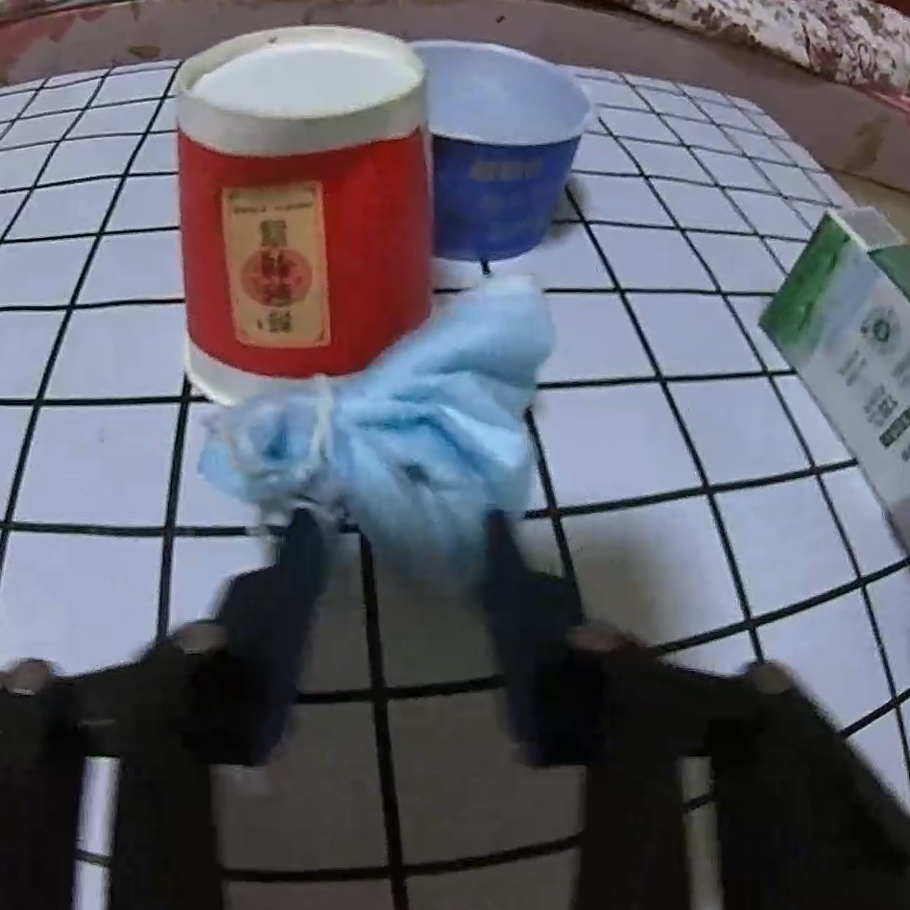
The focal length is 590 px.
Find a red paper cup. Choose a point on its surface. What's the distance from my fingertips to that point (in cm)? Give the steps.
Where the fingertips would meet: at (394, 527), depth ≈ 13.1 cm
Red paper cup: at (302, 129), depth ≈ 9.6 cm
Forward = object depth - fingertip depth = 9.6 - 13.1 = -3.5 cm
Right of the fingertips ≈ -1.6 cm
Down from the fingertips ≈ -7.8 cm
Total distance = sqrt(forward^2 + right^2 + down^2) = sqrt((-3.5)^2 + (-1.6)^2 + (-7.8)^2) = 8.7 cm
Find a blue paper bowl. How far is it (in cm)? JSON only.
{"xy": [505, 116], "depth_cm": 19.7}
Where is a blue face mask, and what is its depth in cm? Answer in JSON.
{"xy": [414, 445], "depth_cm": 11.0}
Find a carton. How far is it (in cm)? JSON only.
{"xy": [894, 332], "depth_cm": 12.6}
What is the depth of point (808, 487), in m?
0.14
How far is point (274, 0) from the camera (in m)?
0.32
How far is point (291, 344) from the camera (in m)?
0.13
